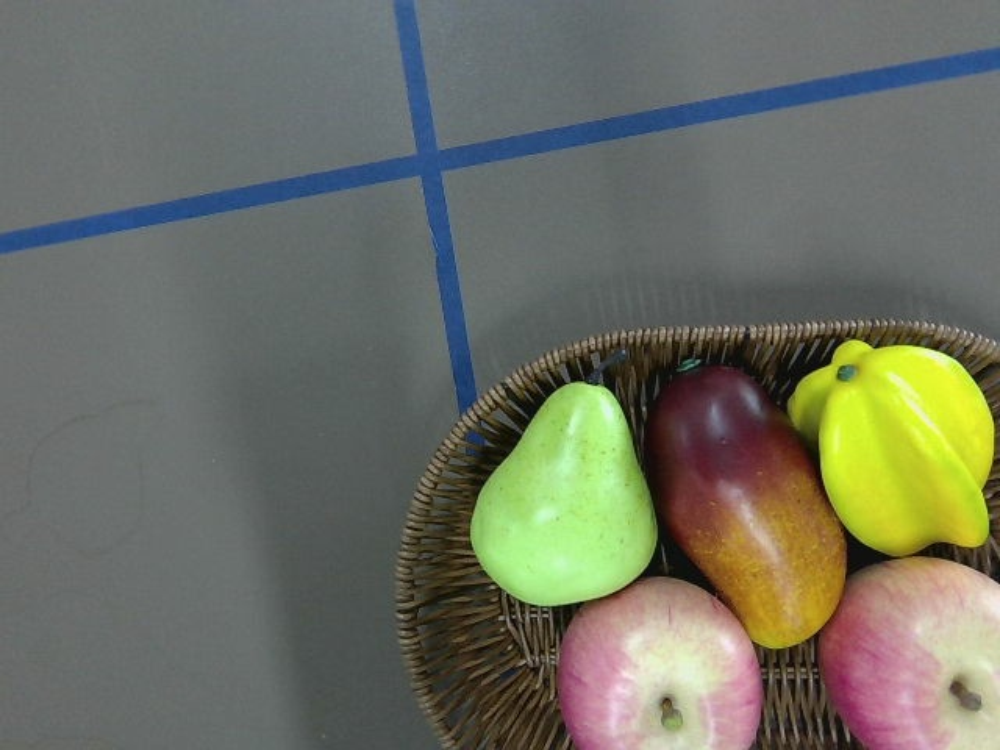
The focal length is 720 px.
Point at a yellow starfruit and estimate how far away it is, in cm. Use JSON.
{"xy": [899, 446], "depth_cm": 25.8}
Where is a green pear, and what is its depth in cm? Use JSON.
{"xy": [567, 499], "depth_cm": 28.0}
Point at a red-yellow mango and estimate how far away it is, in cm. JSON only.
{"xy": [747, 502], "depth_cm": 27.7}
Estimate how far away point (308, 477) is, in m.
0.358
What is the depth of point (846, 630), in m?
0.278
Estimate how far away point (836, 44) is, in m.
0.332
